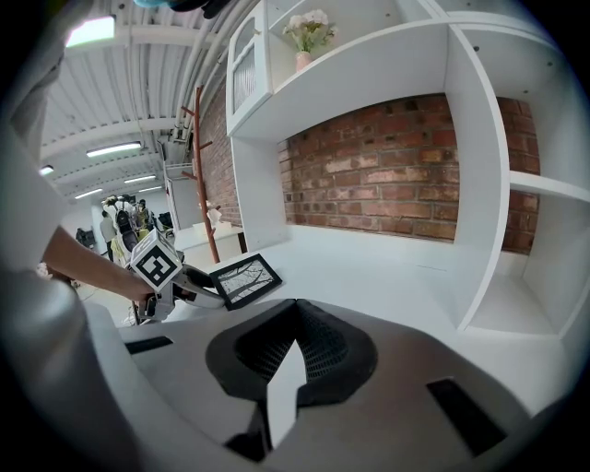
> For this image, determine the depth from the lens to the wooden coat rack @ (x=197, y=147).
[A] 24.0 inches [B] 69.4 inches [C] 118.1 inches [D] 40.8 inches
A
